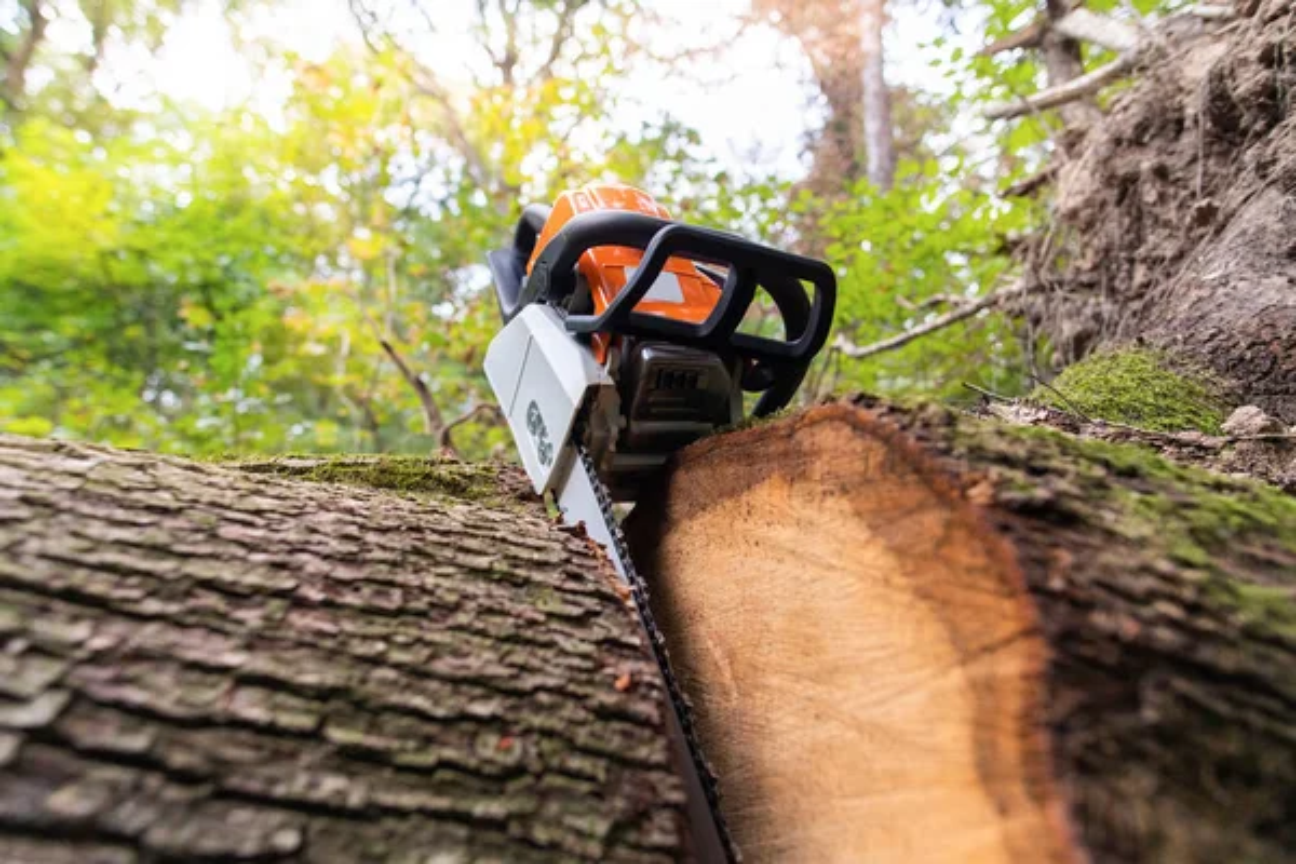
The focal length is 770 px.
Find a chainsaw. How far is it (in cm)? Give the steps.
Pixel: (642, 372)
Edges: (629, 191), (707, 858)
Apparent size = sqrt((707 - 629)^2 + (858 - 191)^2) = 672 px
Physical size ≈ 48.0 cm
Distance from the camera = focal length * physical size / apparent size = 770 * 48.0 / 672 = 55.0 cm
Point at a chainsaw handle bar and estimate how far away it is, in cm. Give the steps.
Pixel: (703, 251)
Edges: (519, 232), (832, 312)
Apparent size = sqrt((832 - 519)^2 + (312 - 232)^2) = 323 px
Physical size ≈ 22.1 cm
Distance from the camera = focal length * physical size / apparent size = 770 * 22.1 / 323 = 52.7 cm
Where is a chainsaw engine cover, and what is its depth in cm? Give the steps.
Pixel: (675, 396)
Edges: (625, 409), (733, 381)
Apparent size = sqrt((733 - 625)^2 + (409 - 381)^2) = 112 px
Physical size ≈ 7.8 cm
Distance from the camera = focal length * physical size / apparent size = 770 * 7.8 / 112 = 53.6 cm
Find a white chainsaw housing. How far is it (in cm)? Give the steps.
Pixel: (543, 389)
Edges: (534, 303), (551, 489)
Apparent size = sqrt((551 - 534)^2 + (489 - 303)^2) = 187 px
Physical size ≈ 14.2 cm
Distance from the camera = focal length * physical size / apparent size = 770 * 14.2 / 187 = 58.5 cm
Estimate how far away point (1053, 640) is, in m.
0.283
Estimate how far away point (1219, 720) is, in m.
0.278
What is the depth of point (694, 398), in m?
0.548
